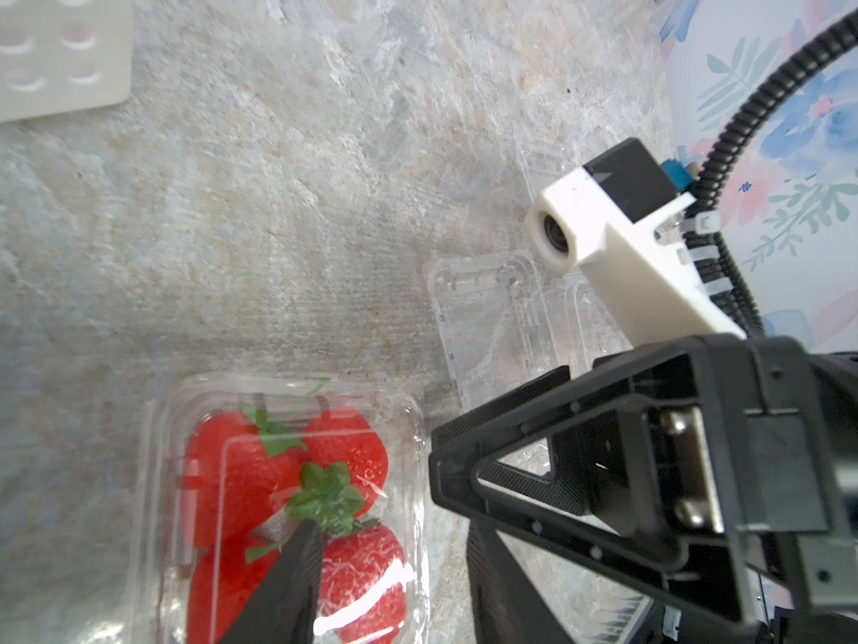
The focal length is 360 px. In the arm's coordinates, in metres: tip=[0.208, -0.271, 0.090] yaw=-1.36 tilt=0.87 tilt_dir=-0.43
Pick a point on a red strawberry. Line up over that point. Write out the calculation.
Red strawberry: pixel (363, 560)
Going straight down, the gripper lands at: (328, 498)
Error right in the image ≈ 0.014 m
Error up in the image ≈ -0.021 m
Image right, in the arm's axes = (cos(yaw), sin(yaw)) = (cos(-1.36), sin(-1.36)) = (0.209, -0.978)
Image up, in the arm's axes = (-sin(yaw), cos(yaw)) = (0.978, 0.209)
Move = error right · image right + error up · image up = 0.014 · (0.209, -0.978) + (-0.021) · (0.978, 0.209) = (-0.018, -0.018) m
Target = tip + move = (0.208, -0.271) + (-0.018, -0.018) = (0.190, -0.289) m
Distance to move = √((-0.018)² + (-0.018)²) = 0.025 m
Lined up already (within 0.02 m)? 0.025 ≥ 0.02, so no
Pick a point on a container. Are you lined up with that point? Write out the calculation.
Container: pixel (238, 434)
Going straight down, the gripper lands at: (328, 498)
Error right in the image ≈ -0.031 m
Error up in the image ≈ 0.022 m
Image right, in the arm's axes = (cos(yaw), sin(yaw)) = (cos(-1.36), sin(-1.36)) = (0.209, -0.978)
Image up, in the arm's axes = (-sin(yaw), cos(yaw)) = (0.978, 0.209)
Move = error right · image right + error up · image up = -0.031 · (0.209, -0.978) + 0.022 · (0.978, 0.209) = (0.015, 0.035) m
Target = tip + move = (0.208, -0.271) + (0.015, 0.035) = (0.223, -0.236) m
Distance to move = √(0.015² + 0.035²) = 0.038 m
Lined up (within 0.02 m)? 0.038 ≥ 0.02, so no
